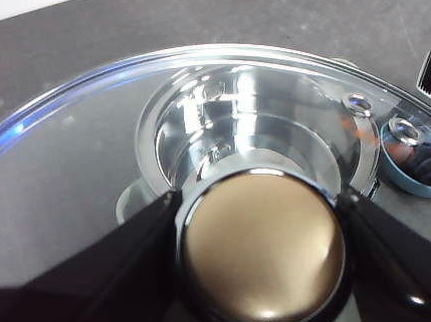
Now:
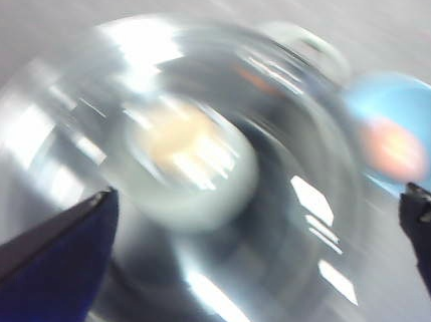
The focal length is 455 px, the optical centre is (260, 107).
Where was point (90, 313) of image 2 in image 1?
on the gripper
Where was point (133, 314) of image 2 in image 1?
on the gripper
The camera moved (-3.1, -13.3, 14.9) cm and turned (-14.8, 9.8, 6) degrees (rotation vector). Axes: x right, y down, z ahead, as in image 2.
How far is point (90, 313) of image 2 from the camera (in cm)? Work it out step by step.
Same point in image 1: it moves with the camera, so can't triangulate
Depth by eye ≈ 7.7 cm
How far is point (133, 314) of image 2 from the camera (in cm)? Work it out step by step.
Same point in image 1: it moves with the camera, so can't triangulate
Depth by eye ≈ 9.5 cm
